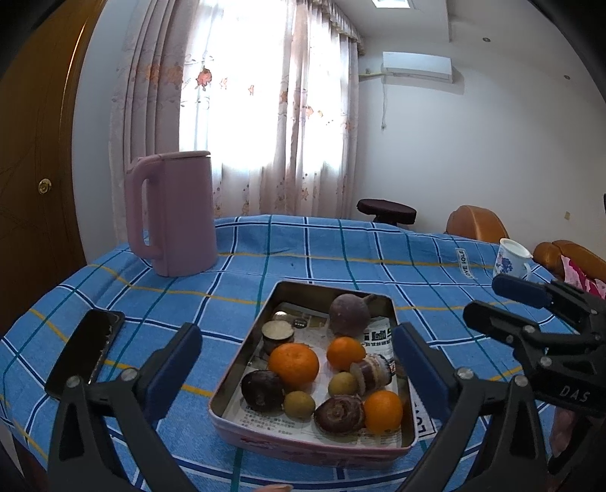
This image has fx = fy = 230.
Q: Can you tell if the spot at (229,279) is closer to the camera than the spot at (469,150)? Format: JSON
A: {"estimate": true}
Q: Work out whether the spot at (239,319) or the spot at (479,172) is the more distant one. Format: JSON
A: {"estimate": "spot at (479,172)"}
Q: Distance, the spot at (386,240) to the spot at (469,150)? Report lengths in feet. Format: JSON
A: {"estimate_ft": 7.7}
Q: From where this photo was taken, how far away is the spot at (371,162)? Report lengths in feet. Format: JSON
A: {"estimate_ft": 7.9}
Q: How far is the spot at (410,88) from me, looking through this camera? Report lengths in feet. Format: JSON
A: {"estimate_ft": 6.0}
